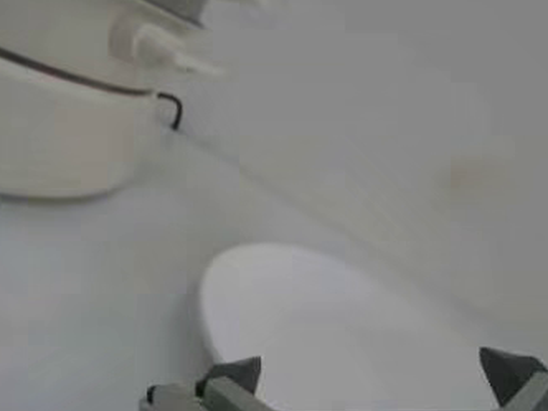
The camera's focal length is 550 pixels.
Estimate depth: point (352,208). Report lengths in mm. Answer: I'd say 695 millimeters.
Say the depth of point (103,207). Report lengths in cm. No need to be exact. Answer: I'd estimate 44 centimeters.
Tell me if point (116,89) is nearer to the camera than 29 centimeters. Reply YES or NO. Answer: NO
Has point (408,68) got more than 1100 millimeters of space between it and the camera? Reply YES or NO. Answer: NO
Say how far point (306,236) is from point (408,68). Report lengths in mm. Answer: It's about 243 millimeters.
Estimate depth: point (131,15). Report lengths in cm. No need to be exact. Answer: Depth: 34 centimeters.
